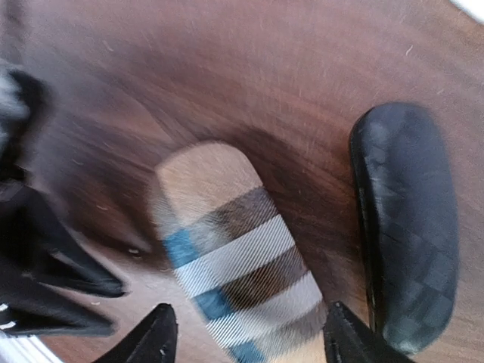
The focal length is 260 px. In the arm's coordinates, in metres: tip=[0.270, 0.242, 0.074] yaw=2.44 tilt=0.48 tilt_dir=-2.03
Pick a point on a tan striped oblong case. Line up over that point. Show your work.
Tan striped oblong case: pixel (239, 266)
Going straight down, the gripper lands at: (255, 298)
Gap right in the image ≈ -0.008 m
Gap up in the image ≈ 0.016 m
Image right, in the arm's axes = (cos(yaw), sin(yaw)) = (cos(2.44), sin(2.44)) = (-0.764, 0.645)
Image up, in the arm's axes = (-sin(yaw), cos(yaw)) = (-0.645, -0.764)
Move = gap right · image right + gap up · image up = -0.008 · (-0.764, 0.645) + 0.016 · (-0.645, -0.764) = (-0.004, -0.017) m
Goal = tip + move = (0.270, 0.242) + (-0.004, -0.017) = (0.266, 0.225) m
Length of the move = √((-0.004)² + (-0.017)²) = 0.017 m
Lined up before the move (within 0.02 m)? 0.017 < 0.02, so yes
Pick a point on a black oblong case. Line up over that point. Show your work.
Black oblong case: pixel (405, 196)
Going straight down, the gripper lands at: (255, 298)
Gap right in the image ≈ 0.075 m
Gap up in the image ≈ 0.045 m
Image right, in the arm's axes = (cos(yaw), sin(yaw)) = (cos(2.44), sin(2.44)) = (-0.764, 0.645)
Image up, in the arm's axes = (-sin(yaw), cos(yaw)) = (-0.645, -0.764)
Move = gap right · image right + gap up · image up = 0.075 · (-0.764, 0.645) + 0.045 · (-0.645, -0.764) = (-0.086, 0.014) m
Goal = tip + move = (0.270, 0.242) + (-0.086, 0.014) = (0.184, 0.256) m
Length of the move = √((-0.086)² + 0.014²) = 0.087 m
Lined up before the move (within 0.02 m)? 0.087 ≥ 0.02, so no
